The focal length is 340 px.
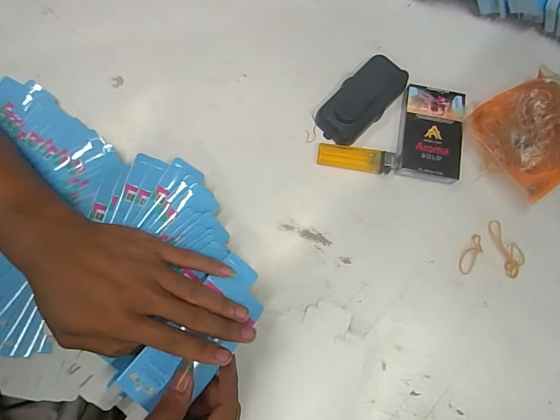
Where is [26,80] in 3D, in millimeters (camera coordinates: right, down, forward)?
(-267, -136, 358)

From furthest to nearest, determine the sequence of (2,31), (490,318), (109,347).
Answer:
(2,31) → (490,318) → (109,347)

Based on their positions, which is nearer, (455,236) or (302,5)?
(455,236)

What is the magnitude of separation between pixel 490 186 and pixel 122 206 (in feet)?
1.208

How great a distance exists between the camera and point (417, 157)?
348 millimetres

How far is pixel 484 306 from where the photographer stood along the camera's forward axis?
0.335m

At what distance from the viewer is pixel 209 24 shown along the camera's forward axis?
384mm

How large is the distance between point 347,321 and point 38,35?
450 millimetres

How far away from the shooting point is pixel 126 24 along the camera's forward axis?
38.2cm

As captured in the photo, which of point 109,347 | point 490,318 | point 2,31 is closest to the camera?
point 109,347

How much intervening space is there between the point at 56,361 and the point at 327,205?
0.279 m

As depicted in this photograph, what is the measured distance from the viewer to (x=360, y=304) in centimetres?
33.2

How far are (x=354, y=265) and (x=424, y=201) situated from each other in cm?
10.0

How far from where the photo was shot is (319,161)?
36.0 cm

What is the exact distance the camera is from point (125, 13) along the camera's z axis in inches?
15.19

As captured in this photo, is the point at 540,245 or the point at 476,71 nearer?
the point at 540,245

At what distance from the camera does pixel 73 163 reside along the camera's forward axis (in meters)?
0.324

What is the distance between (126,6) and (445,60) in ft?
1.208

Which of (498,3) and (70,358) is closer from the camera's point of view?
(70,358)

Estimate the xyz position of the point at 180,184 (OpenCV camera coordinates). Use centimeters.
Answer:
(-9.3, -2.4, 32.0)

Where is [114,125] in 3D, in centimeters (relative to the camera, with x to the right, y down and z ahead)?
(-17.6, -9.0, 36.2)

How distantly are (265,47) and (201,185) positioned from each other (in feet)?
0.589

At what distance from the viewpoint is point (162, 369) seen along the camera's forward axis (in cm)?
26.4
